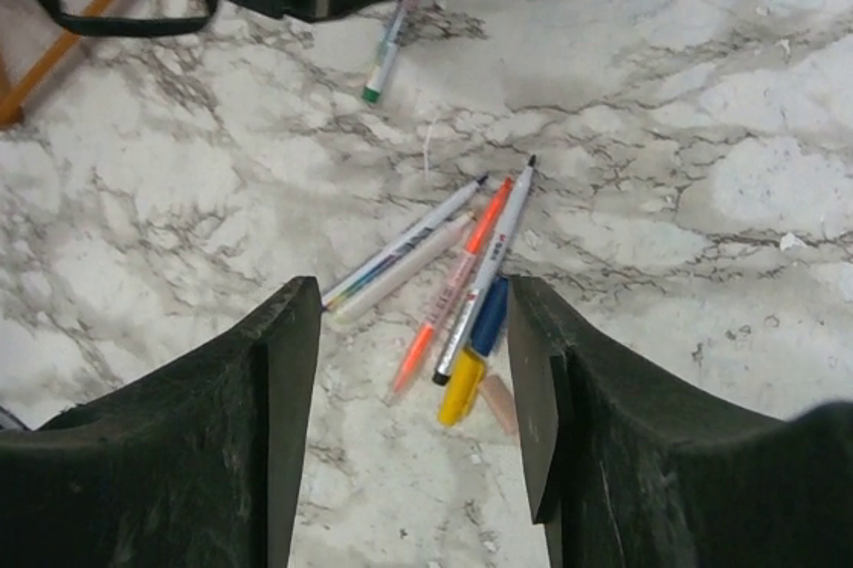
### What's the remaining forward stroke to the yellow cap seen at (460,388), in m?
Looks like 0.071m.

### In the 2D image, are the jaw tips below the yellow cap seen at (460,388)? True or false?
False.

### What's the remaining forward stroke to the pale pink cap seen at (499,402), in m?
Looks like 0.061m.

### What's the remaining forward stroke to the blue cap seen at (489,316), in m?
Looks like 0.098m.

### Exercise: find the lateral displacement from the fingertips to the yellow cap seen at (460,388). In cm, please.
1.5cm to the right or so.

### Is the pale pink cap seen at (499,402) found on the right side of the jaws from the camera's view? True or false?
true

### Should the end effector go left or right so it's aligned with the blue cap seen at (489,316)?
right

